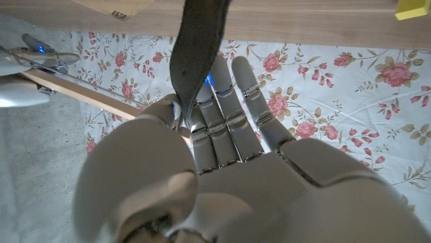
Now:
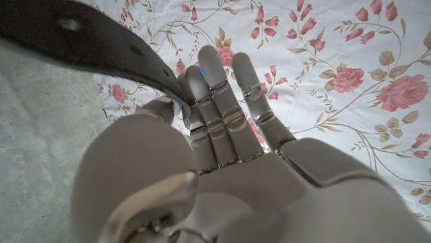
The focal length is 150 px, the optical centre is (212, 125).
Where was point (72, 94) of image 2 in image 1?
[63, 183]
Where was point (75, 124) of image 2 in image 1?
[55, 213]
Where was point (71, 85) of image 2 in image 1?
[64, 175]
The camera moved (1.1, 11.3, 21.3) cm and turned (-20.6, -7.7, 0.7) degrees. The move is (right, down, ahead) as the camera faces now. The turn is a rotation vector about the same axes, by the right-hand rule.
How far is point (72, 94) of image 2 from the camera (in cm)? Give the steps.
Match in image 1: (63, 183)
Lens distortion: small, but non-square pixels can throw off triangulation
Depth by eye ≈ 73.3 cm
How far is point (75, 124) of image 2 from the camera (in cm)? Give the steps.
Match in image 1: (55, 213)
Lens distortion: small, but non-square pixels can throw off triangulation
Depth by eye ≈ 77.9 cm
